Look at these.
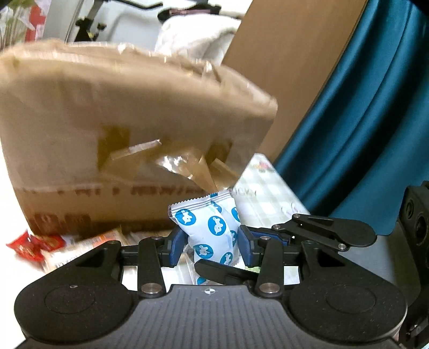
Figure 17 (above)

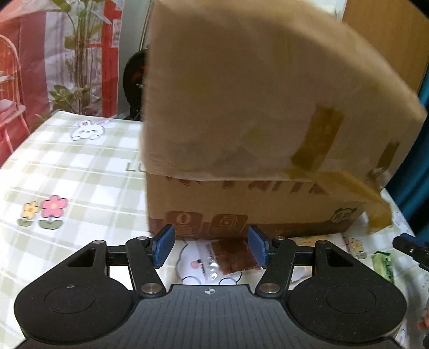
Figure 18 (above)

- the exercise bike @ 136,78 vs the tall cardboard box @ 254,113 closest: The tall cardboard box.
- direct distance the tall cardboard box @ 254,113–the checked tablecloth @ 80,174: 28 centimetres.
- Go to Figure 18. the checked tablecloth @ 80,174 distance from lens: 27 centimetres.
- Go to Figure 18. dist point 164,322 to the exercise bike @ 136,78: 133 centimetres.
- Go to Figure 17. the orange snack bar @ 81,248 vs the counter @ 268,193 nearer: The orange snack bar.
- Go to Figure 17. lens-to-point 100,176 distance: 19 centimetres.
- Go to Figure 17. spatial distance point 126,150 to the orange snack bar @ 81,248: 14 centimetres.
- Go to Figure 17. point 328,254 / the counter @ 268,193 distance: 46 centimetres.
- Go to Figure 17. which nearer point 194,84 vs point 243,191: Point 194,84.
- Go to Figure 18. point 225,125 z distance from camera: 13 centimetres.
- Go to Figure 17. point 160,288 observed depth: 6 centimetres.
